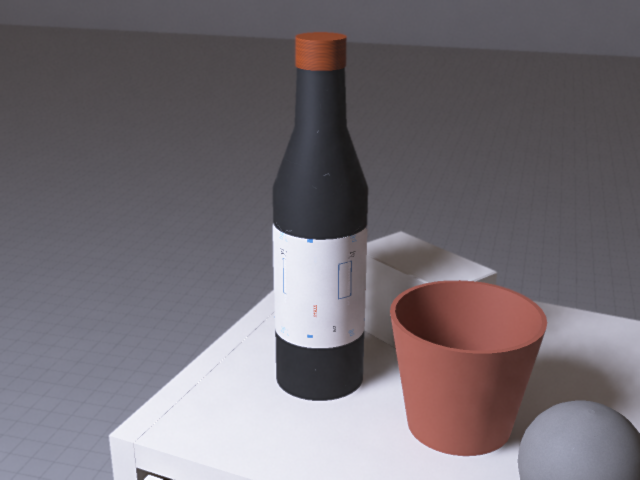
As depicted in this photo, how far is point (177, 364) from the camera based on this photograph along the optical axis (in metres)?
1.157

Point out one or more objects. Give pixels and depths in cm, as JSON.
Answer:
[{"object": "bottle", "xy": [320, 233], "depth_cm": 50.6}]

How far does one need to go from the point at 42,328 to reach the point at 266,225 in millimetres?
514

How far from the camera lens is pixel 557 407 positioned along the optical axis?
0.439m

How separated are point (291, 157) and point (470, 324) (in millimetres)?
159

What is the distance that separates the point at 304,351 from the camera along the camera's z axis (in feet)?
1.771

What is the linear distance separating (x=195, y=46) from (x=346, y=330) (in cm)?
303.2

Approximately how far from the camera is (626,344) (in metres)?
0.622

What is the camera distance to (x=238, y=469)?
48.8 centimetres

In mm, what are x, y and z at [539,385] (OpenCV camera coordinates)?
(149, 99, 571)

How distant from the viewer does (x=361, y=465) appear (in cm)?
49.2

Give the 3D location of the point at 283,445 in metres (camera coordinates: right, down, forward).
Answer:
(-0.022, 0.124, 0.509)

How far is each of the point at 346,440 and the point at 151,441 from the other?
119mm

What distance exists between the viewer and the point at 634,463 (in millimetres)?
412

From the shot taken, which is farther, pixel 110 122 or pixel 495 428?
pixel 110 122

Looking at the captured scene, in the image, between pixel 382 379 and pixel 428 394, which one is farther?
pixel 382 379

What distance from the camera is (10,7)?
3872mm

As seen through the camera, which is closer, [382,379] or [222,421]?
[222,421]
